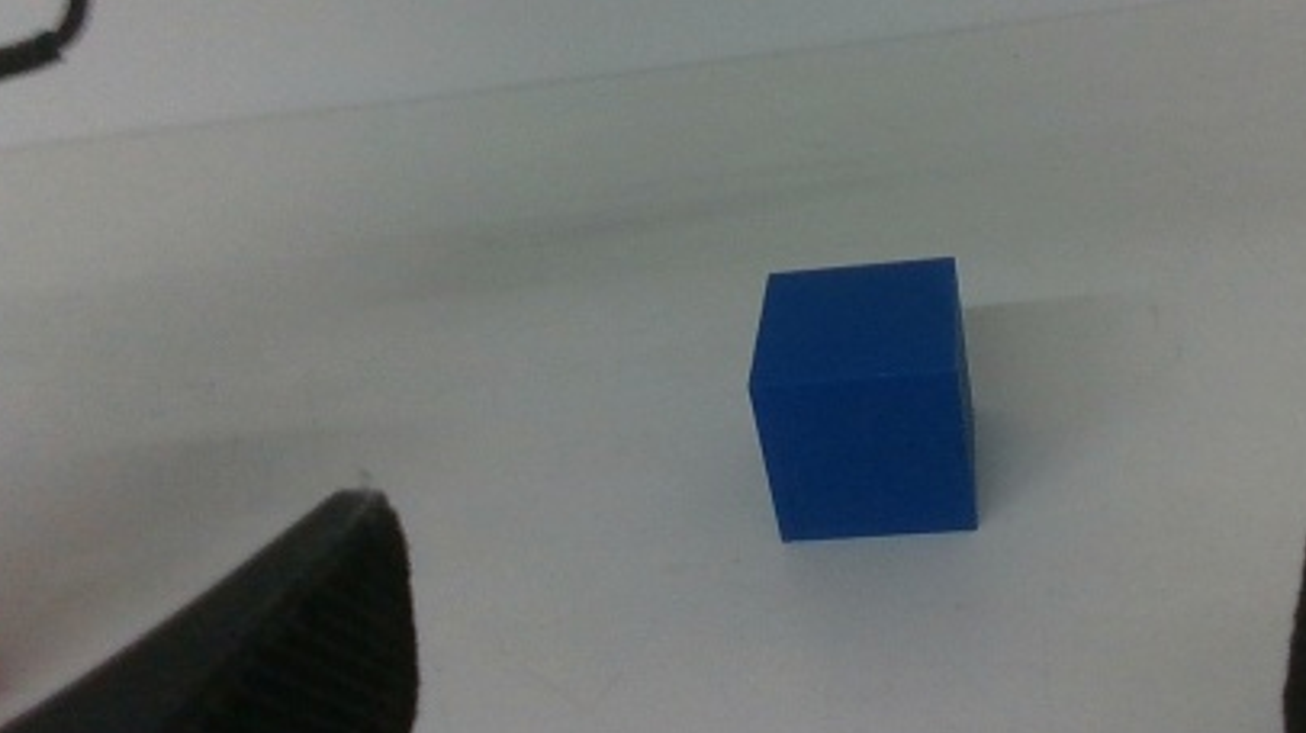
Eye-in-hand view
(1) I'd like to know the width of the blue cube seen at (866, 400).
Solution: It's about 5.0 cm across.
